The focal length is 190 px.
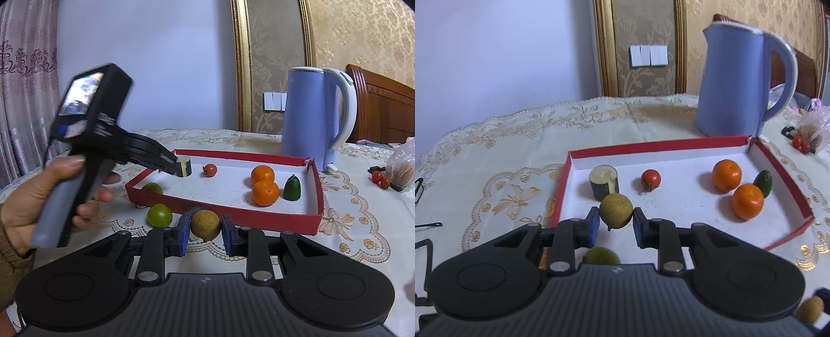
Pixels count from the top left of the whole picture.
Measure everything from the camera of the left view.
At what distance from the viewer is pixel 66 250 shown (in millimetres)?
218

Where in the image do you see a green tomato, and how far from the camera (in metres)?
(153,187), 0.318 metres

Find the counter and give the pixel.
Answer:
[363,220]

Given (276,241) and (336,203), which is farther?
(336,203)

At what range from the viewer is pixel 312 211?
0.261m

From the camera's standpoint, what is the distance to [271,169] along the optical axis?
1.094 ft

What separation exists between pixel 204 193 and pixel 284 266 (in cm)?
27.3

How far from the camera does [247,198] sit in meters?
0.321

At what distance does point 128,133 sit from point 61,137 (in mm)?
67

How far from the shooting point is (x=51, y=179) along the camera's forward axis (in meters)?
0.131

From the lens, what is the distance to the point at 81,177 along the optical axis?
154mm

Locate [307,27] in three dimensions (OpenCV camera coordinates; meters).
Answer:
(0.510, -0.725, 0.665)

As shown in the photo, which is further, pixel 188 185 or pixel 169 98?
pixel 169 98

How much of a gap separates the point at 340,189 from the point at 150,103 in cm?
103.8

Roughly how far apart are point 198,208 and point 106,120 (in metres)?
0.166

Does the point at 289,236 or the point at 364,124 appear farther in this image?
the point at 364,124

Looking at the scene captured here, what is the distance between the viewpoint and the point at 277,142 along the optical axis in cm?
58.8

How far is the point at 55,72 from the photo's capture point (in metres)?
0.940

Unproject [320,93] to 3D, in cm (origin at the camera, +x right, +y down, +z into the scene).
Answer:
(23.9, -16.7, 33.0)
